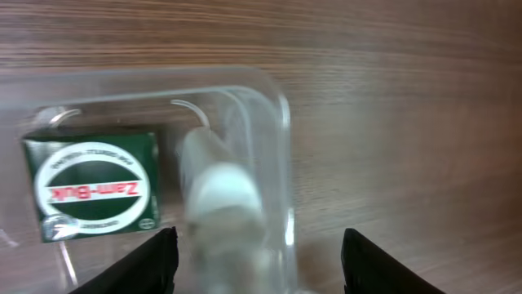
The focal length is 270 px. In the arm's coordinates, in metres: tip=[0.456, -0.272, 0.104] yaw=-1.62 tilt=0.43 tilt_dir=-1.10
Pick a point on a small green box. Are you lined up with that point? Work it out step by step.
Small green box: at (93, 170)
Where the gripper would land: (203, 156)
Gap right in the picture ≈ -0.066 m
Gap up in the picture ≈ 0.008 m (measured in the arm's xy plane; from this camera angle, the point appears below the landing spot)
Picture right, in the arm's axes = (cos(yaw), sin(yaw)) = (cos(-1.62), sin(-1.62)) = (-0.049, -0.999)
Picture up, in the arm's axes = (-sin(yaw), cos(yaw)) = (0.999, -0.049)
Move = gap right · picture right + gap up · picture up = -0.066 · (-0.049, -0.999) + 0.008 · (0.999, -0.049) = (0.011, 0.066) m
Goal = tip + move = (0.456, -0.272) + (0.011, 0.066) = (0.467, -0.206) m
Distance to move = √(0.011² + 0.066²) = 0.067 m
Lined up (within 0.02 m)? 0.067 ≥ 0.02, so no
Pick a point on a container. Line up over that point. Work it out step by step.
Container: at (167, 100)
Where the gripper would land: (203, 156)
Gap right in the picture ≈ -0.023 m
Gap up in the picture ≈ 0.043 m
Picture right, in the arm's axes = (cos(yaw), sin(yaw)) = (cos(-1.62), sin(-1.62)) = (-0.049, -0.999)
Picture up, in the arm's axes = (-sin(yaw), cos(yaw)) = (0.999, -0.049)
Move = gap right · picture right + gap up · picture up = -0.023 · (-0.049, -0.999) + 0.043 · (0.999, -0.049) = (0.044, 0.021) m
Goal = tip + move = (0.456, -0.272) + (0.044, 0.021) = (0.500, -0.251) m
Distance to move = √(0.044² + 0.021²) = 0.049 m
Already lined up (within 0.02 m)? 0.049 ≥ 0.02, so no
